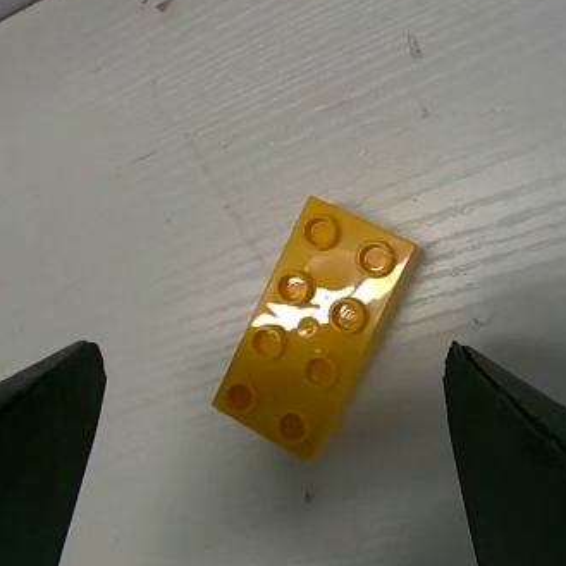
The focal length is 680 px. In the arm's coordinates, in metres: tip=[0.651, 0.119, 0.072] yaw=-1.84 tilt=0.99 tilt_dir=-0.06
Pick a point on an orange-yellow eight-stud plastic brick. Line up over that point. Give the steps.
Orange-yellow eight-stud plastic brick: at (338, 284)
Where the gripper would land: (311, 357)
Offset right in the picture ≈ 0.007 m
Offset up in the picture ≈ 0.020 m
Picture right, in the arm's axes = (cos(yaw), sin(yaw)) = (cos(-1.84), sin(-1.84)) = (-0.266, -0.964)
Picture up, in the arm's axes = (-sin(yaw), cos(yaw)) = (0.964, -0.266)
Move = offset right * picture right + offset up * picture up = 0.007 * (-0.266, -0.964) + 0.020 * (0.964, -0.266) = (0.017, -0.012) m
New position = tip + move = (0.651, 0.119) + (0.017, -0.012) = (0.668, 0.107) m
Length of the move = sqrt(0.017^2 + (-0.012)^2) = 0.021 m
Already lined up (within 0.02 m)? 0.021 >= 0.02, so no
